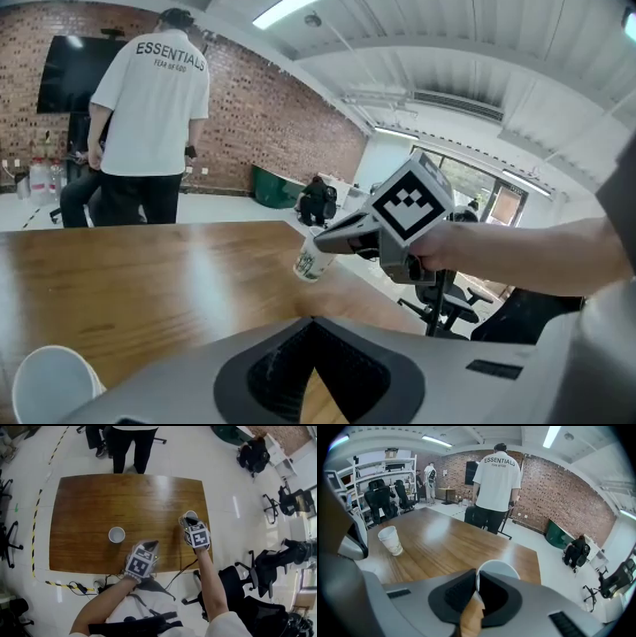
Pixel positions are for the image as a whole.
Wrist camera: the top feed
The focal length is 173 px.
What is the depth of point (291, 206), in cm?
348.2
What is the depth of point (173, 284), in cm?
24.8
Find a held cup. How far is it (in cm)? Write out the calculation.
Location: (312, 261)
Opposite edges: (300, 249), (327, 265)
Size in pixels = sqrt((327 - 300)^2 + (265 - 249)^2) = 31 px
Physical size ≈ 5.7 cm
Depth = focal length * physical size / size in pixels = 173 * 5.7 / 31 = 31.8 cm
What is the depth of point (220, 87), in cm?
198.1
